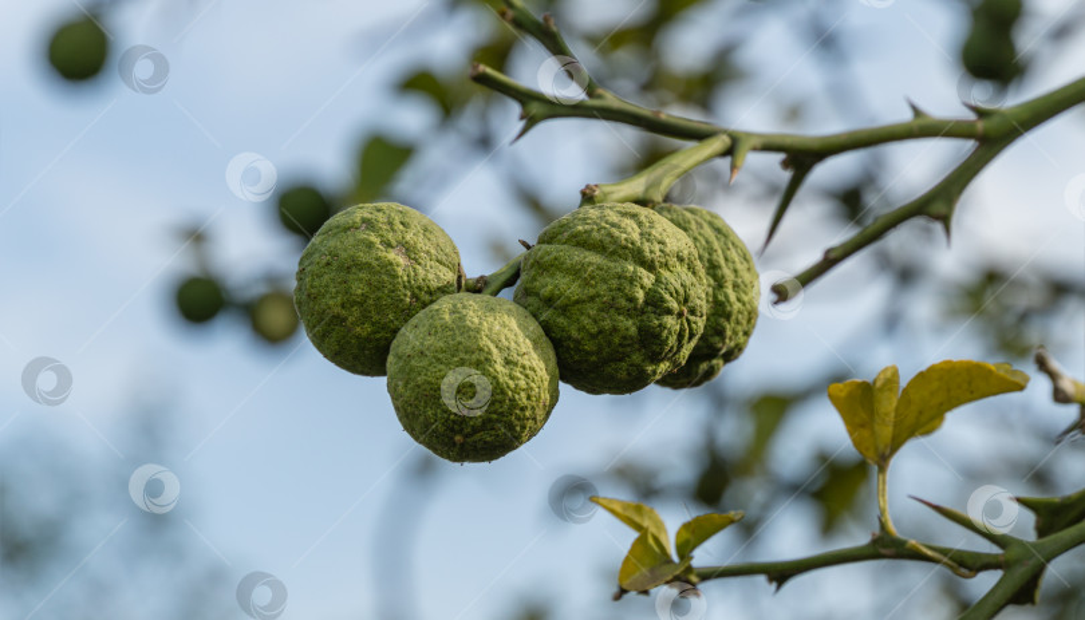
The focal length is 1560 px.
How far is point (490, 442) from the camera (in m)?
0.33
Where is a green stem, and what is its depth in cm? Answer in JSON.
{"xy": [849, 557], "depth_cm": 35.8}
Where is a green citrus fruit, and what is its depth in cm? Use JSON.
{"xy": [615, 296], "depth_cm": 33.8}
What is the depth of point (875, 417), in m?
0.38
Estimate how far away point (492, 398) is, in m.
0.32
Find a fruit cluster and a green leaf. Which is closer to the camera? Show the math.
Fruit cluster: at (532, 339), depth ≈ 33.1 cm
Green leaf: at (915, 402), depth ≈ 37.2 cm
Depths: 33.1 < 37.2
Closer: fruit cluster
